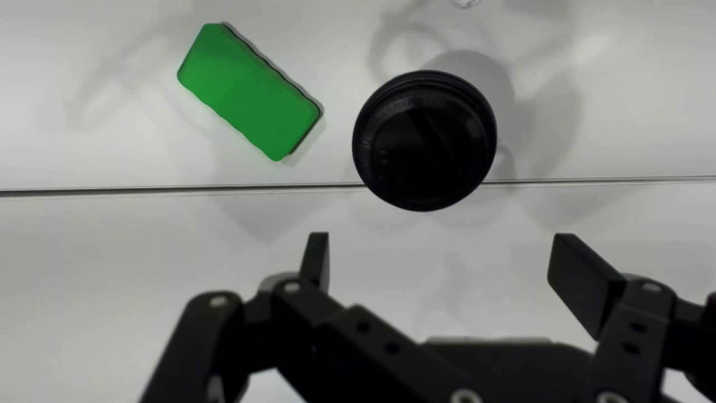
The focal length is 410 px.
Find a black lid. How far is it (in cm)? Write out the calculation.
Pixel: (426, 126)
Edges: (353, 140), (496, 140)
Span in pixels = 496 - 353 = 143 px
Actual span ~ 7.3 cm
Depth = focal length * actual span / span in pixels = 410 * 7.3 / 143 = 20.9 cm
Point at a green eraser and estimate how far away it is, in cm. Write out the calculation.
Pixel: (227, 74)
Edges: (192, 44), (301, 139)
Span in pixels = sqrt((301 - 192)**2 + (139 - 44)**2) = 145 px
Actual span ~ 10.6 cm
Depth = focal length * actual span / span in pixels = 410 * 10.6 / 145 = 30.0 cm
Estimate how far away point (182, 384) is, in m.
0.081
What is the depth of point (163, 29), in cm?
32.6
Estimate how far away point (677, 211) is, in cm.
31.4
